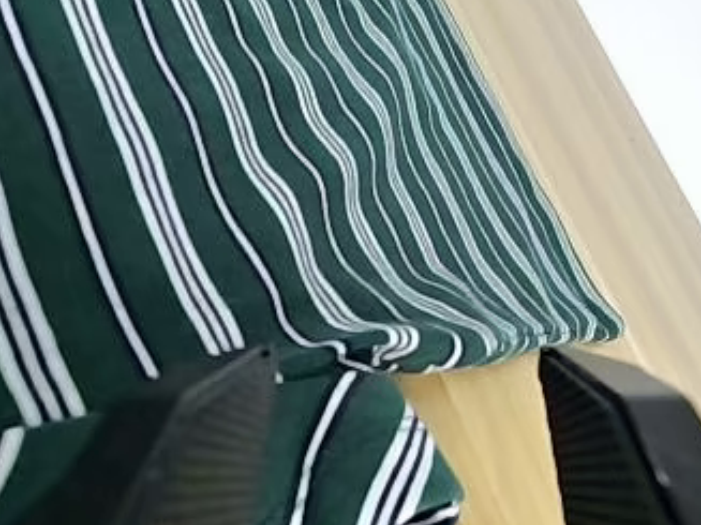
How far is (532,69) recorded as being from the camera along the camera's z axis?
515mm

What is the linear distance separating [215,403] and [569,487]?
0.157 ft

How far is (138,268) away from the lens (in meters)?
0.155

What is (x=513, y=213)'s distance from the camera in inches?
14.31

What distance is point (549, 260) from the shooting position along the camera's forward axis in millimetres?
370

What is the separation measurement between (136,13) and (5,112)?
0.069 m

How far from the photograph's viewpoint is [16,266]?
13.5cm

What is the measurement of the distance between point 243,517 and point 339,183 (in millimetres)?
169

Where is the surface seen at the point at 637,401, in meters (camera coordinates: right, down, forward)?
(0.032, 0.016, 0.072)

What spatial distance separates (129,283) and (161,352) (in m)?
0.018

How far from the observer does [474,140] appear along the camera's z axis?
0.374 m

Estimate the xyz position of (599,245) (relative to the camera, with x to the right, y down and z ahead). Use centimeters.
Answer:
(16.8, -1.1, 44.4)

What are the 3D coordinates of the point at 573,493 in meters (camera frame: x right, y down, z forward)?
(0.029, 0.030, 0.083)

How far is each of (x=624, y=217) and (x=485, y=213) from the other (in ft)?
0.749

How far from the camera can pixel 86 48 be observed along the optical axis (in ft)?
0.589

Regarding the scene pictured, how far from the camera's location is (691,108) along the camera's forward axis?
629 mm

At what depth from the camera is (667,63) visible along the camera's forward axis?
25.12 inches

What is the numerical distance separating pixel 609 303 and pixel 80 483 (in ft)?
1.295
